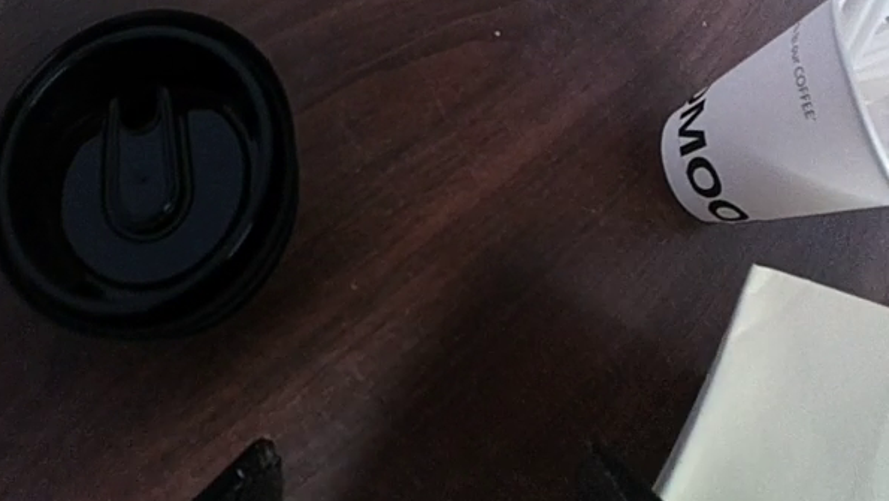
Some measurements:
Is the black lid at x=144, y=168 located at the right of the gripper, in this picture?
no
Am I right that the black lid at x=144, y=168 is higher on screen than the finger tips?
yes
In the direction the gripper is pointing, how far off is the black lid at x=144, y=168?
about 6 centimetres
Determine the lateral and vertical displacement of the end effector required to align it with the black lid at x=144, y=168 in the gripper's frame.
8 centimetres to the left, 5 centimetres up
